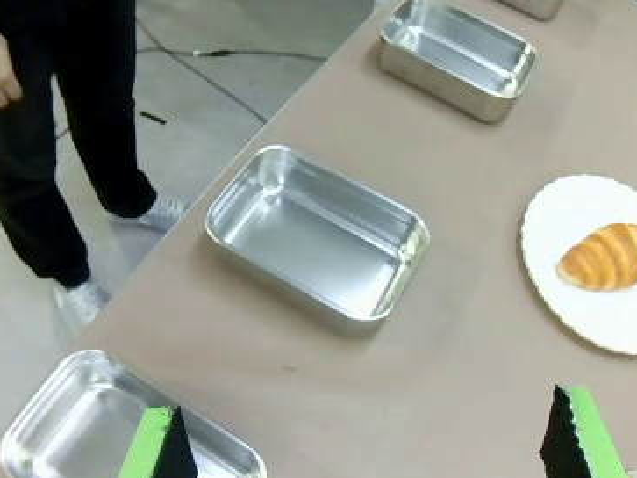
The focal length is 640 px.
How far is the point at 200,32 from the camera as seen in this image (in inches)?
81.69

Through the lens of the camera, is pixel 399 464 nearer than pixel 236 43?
Yes

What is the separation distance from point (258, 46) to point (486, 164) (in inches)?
60.12

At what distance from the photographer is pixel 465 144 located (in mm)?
716

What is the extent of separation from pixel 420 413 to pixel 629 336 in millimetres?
240

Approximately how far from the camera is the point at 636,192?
696 mm

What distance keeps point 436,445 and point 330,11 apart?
1.961 meters

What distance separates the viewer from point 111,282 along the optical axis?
5.131 feet

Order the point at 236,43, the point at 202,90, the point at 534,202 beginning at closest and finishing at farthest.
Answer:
the point at 534,202 → the point at 202,90 → the point at 236,43

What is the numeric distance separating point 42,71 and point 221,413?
684mm

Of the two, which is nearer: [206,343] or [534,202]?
[206,343]

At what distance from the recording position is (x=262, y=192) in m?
0.611

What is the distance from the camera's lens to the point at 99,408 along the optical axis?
48.9 centimetres

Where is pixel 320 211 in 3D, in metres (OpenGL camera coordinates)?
(0.002, 0.027, -0.622)

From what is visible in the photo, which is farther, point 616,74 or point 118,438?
point 616,74

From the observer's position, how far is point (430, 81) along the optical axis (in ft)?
2.388

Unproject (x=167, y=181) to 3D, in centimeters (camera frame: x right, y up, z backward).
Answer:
(-42.2, 16.0, -174.3)

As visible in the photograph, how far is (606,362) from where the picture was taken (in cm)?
58.7

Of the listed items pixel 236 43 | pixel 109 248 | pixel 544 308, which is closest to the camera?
pixel 544 308

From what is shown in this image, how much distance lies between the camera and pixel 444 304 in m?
0.601

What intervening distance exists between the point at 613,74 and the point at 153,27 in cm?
165.8

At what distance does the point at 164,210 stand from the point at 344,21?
40.67 inches

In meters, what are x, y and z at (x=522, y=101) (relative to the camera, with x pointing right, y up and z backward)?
(0.259, 0.176, -0.773)
